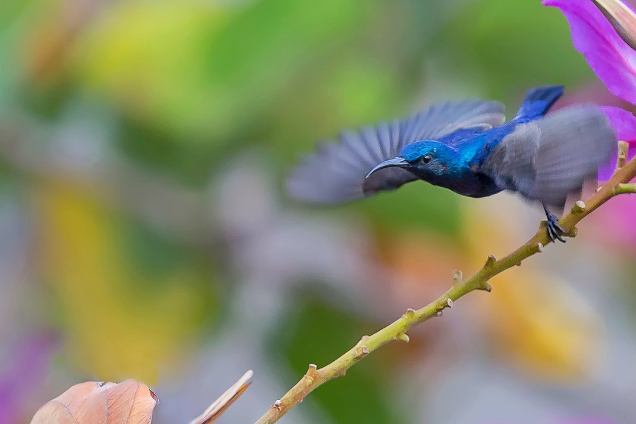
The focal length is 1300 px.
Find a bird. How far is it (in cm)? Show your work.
Position in the image: (467, 155)
Opposite edges: (294, 168), (616, 141)
Apparent size = √((616 − 294)² + (168 − 141)²) = 323 px
True size ≈ 10.6 cm
Distance = focal length × true size / apparent size = 1300 × 10.6 / 323 = 42.7 cm
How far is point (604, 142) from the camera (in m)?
0.370
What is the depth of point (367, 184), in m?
0.462
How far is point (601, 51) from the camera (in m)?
0.427
